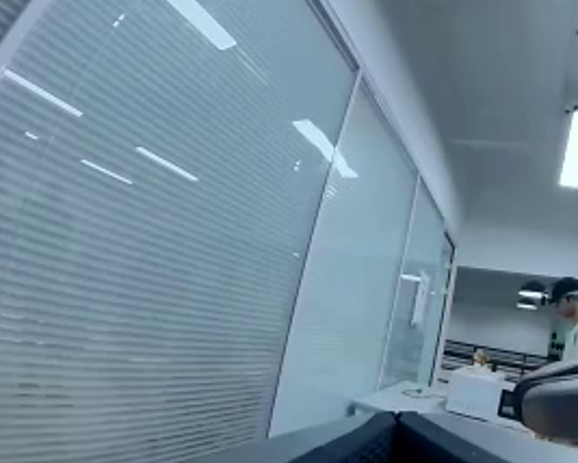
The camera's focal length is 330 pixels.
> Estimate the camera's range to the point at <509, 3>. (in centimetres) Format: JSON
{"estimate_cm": 190.2}
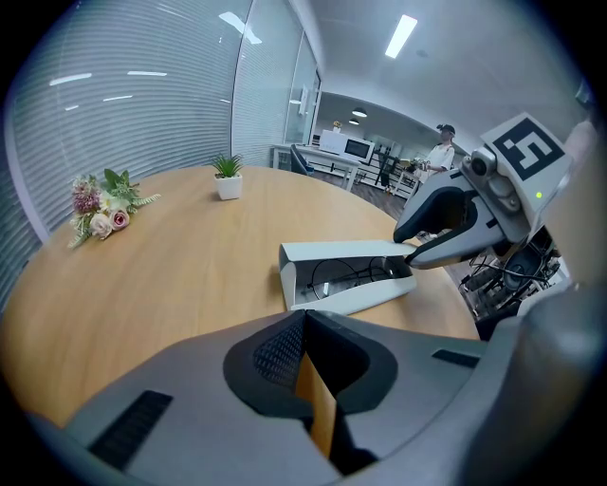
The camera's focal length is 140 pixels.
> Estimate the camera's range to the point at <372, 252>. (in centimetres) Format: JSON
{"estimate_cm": 13.4}
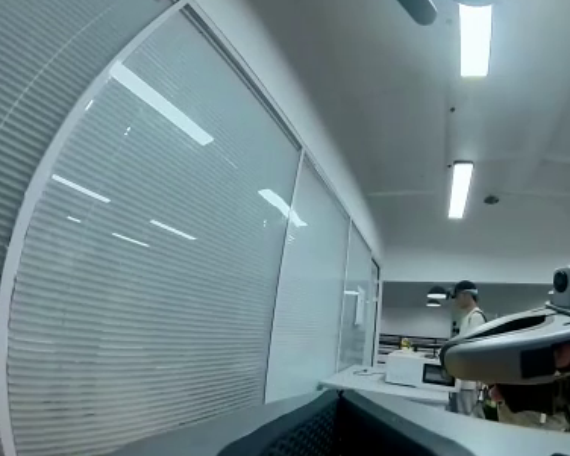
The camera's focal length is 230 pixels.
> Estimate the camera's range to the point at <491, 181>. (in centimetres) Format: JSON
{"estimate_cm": 279.6}
